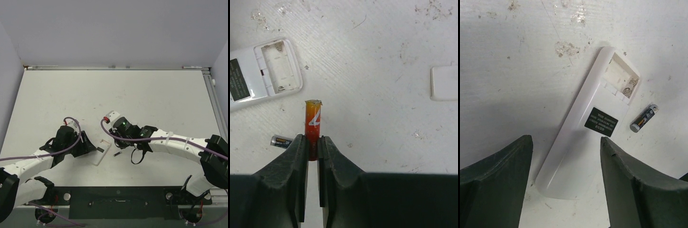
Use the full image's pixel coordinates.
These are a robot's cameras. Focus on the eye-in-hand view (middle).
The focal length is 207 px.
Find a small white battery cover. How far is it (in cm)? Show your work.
Position in the image: (453, 82)
Edge pixels: (453, 65), (455, 100)
Apparent size = √((455 − 453)² + (100 − 65)²) = 35 px
Physical size ≈ 3.6 cm
Distance from the camera = focal length × physical size / apparent size = 207 × 3.6 / 35 = 21.3 cm
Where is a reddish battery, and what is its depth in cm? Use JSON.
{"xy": [313, 123], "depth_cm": 13.9}
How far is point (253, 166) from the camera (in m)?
0.226
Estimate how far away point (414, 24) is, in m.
0.205
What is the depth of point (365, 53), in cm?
20.9
